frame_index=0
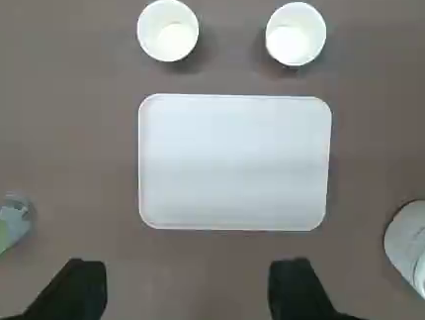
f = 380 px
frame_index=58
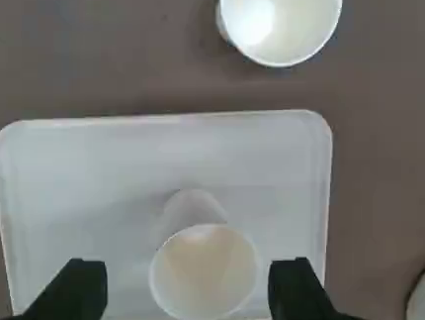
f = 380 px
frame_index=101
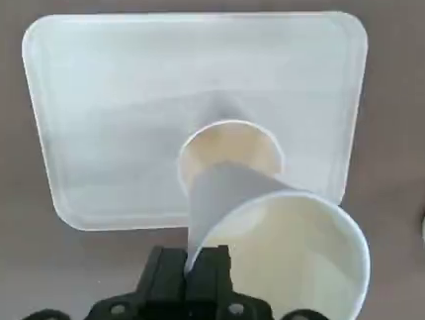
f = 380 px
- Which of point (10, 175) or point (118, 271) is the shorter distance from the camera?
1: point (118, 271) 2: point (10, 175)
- 2: point (10, 175)
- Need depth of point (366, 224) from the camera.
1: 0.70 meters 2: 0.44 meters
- 2: 0.44 meters
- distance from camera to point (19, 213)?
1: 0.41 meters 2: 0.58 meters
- 1: 0.41 meters
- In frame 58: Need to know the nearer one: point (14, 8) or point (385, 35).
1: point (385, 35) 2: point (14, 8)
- 2: point (14, 8)
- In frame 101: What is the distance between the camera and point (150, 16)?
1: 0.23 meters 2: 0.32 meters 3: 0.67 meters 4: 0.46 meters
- 2: 0.32 meters
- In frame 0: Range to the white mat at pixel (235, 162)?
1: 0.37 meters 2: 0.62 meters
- 2: 0.62 meters
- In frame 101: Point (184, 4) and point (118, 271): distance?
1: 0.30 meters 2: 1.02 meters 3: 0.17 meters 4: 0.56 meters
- 1: 0.30 meters
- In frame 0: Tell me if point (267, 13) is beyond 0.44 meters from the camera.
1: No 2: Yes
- 2: Yes
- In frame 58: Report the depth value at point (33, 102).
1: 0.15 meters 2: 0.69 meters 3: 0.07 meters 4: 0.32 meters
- 4: 0.32 meters
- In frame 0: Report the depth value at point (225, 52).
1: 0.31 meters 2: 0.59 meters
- 2: 0.59 meters
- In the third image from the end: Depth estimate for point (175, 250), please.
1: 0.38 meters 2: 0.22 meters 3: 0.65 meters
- 3: 0.65 meters
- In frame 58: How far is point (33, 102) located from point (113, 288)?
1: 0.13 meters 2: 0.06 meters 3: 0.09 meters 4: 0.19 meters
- 4: 0.19 meters
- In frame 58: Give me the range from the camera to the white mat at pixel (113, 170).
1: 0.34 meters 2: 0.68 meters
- 1: 0.34 meters
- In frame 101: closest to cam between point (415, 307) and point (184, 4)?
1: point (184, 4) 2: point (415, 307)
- 1: point (184, 4)
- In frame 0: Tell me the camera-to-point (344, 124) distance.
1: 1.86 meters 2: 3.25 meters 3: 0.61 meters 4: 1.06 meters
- 3: 0.61 meters
